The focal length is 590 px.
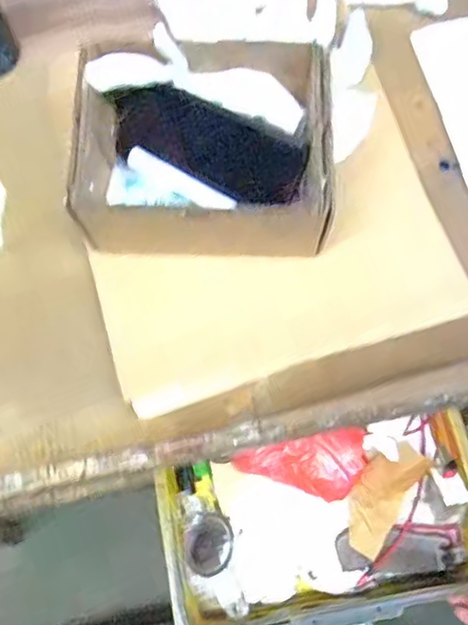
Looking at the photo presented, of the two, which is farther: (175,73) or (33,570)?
(33,570)

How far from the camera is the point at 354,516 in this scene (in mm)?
641

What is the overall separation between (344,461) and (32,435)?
302 mm

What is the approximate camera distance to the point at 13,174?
0.591 meters

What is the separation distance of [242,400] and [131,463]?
0.110 metres

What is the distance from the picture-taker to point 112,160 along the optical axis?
524 mm

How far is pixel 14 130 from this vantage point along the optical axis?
2.008ft

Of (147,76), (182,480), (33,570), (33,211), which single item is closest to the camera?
(147,76)

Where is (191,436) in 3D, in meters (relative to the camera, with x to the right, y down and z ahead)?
(-0.037, 0.107, 0.504)

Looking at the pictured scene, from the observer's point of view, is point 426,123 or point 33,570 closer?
point 426,123

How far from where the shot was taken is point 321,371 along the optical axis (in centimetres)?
52.1

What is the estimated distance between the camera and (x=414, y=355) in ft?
1.731

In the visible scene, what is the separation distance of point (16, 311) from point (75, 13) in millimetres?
342

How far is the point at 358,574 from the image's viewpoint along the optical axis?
24.75 inches

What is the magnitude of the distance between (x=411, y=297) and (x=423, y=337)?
1.82 inches

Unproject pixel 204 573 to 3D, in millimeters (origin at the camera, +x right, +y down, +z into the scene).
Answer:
(-33, 293, 652)

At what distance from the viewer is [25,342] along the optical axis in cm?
53.5

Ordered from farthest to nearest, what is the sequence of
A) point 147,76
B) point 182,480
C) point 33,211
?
point 182,480, point 33,211, point 147,76

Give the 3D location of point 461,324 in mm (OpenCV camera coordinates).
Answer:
(202, 11, 521)

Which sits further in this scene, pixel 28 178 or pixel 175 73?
pixel 28 178

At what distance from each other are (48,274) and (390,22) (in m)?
0.429

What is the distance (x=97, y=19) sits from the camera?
65.1 centimetres

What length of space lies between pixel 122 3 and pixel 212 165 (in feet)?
0.887
